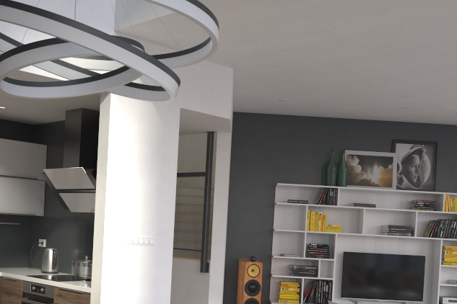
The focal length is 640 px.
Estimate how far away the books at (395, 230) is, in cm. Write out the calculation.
Endpoints: (382, 229), (413, 231)
Physical span ≈ 41.1 cm
Apparent span = √((413 − 382)² + (231 − 229)²) = 31 px
Depth = focal length × physical span ÷ apparent span = 640 × 41.1 ÷ 31 = 848.5 cm
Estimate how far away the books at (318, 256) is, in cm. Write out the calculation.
Endpoints: (310, 256), (329, 256)
Physical span ≈ 24.7 cm
Apparent span = 329 − 310 = 19 px
Depth = focal length × physical span ÷ apparent span = 640 × 24.7 ÷ 19 = 832.0 cm
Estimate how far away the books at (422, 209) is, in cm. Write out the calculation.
Endpoints: (411, 208), (434, 210)
Physical span ≈ 31.4 cm
Apparent span = √((434 − 411)² + (210 − 208)²) = 23 px
Depth = focal length × physical span ÷ apparent span = 640 × 31.4 ÷ 23 = 873.7 cm
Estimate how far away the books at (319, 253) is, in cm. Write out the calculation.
Endpoints: (307, 253), (329, 254)
Physical span ≈ 29.9 cm
Apparent span = √((329 − 307)² + (254 − 253)²) = 22 px
Depth = focal length × physical span ÷ apparent span = 640 × 29.9 ÷ 22 = 869.8 cm
